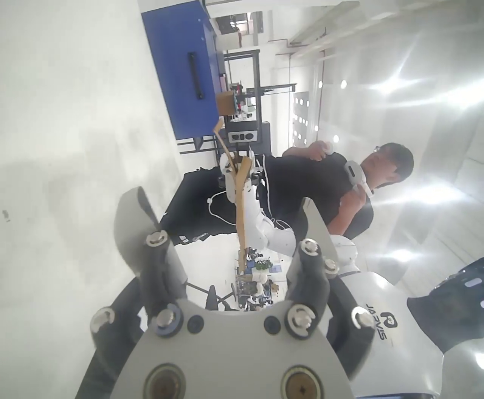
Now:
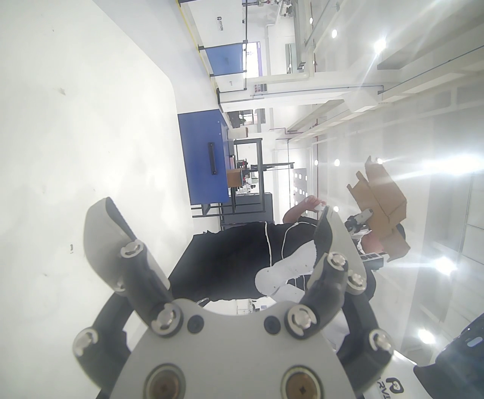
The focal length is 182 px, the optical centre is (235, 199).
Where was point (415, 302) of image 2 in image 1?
[398, 227]
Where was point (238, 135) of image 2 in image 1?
[229, 45]
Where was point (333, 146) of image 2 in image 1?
[342, 64]
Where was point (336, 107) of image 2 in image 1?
[349, 12]
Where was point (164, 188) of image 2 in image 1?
[135, 119]
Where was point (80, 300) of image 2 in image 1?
[41, 271]
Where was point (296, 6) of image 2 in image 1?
out of view
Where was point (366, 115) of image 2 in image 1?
[382, 25]
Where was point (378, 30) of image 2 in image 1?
out of view
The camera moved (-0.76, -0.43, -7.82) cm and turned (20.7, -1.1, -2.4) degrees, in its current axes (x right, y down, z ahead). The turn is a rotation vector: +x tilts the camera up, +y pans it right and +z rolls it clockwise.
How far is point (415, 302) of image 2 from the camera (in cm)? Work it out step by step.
Match in image 1: (398, 227)
Lens distortion: too large to triangulate
Depth by eye ~ 374.8 cm
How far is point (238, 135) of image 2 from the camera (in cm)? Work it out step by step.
Match in image 1: (229, 45)
Lens distortion: too large to triangulate
Depth by eye ~ 129.9 cm
